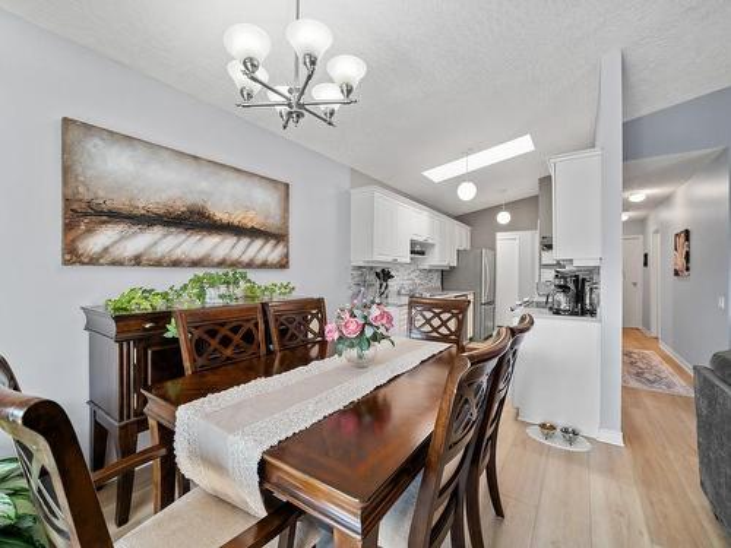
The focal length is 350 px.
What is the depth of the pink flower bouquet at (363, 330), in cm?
153.9
